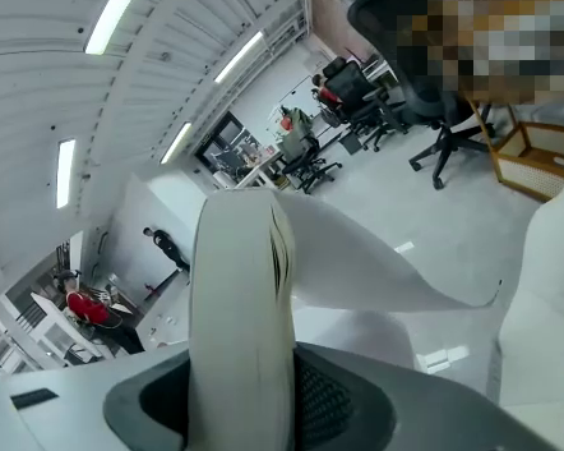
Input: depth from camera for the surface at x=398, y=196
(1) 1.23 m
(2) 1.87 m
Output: (1) 1.23 m
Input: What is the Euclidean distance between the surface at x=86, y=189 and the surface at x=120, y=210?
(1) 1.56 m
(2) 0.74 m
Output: (1) 1.56 m
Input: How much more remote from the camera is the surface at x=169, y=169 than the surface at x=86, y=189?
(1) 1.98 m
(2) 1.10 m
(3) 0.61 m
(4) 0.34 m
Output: (1) 1.98 m
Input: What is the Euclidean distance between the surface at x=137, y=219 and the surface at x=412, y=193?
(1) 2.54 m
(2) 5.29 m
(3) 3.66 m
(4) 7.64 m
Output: (2) 5.29 m
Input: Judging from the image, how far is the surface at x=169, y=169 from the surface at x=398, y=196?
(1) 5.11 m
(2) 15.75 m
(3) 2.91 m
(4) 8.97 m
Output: (1) 5.11 m
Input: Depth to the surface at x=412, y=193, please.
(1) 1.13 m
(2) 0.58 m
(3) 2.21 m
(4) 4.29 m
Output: (1) 1.13 m
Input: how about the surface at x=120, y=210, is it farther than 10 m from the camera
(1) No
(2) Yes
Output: (1) No
